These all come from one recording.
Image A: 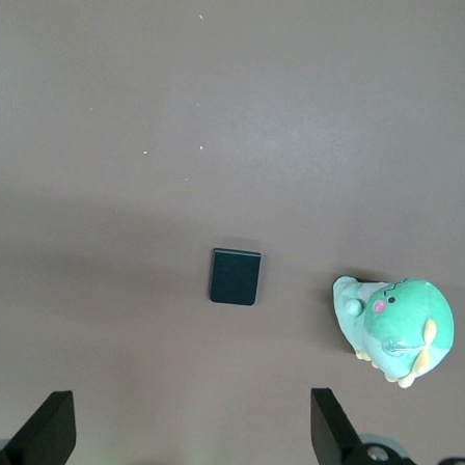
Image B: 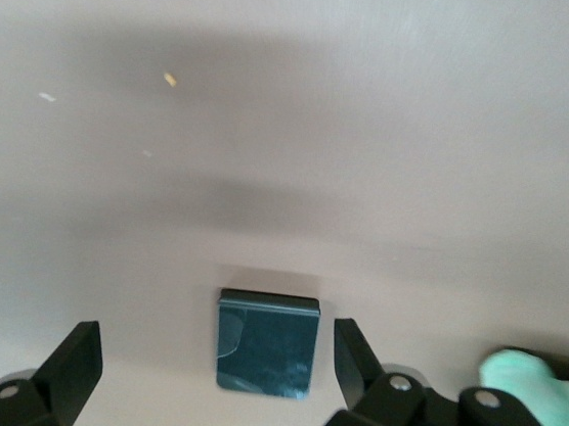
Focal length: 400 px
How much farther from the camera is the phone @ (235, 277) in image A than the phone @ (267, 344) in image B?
34.0 cm

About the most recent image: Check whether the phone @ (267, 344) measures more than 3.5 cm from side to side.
yes

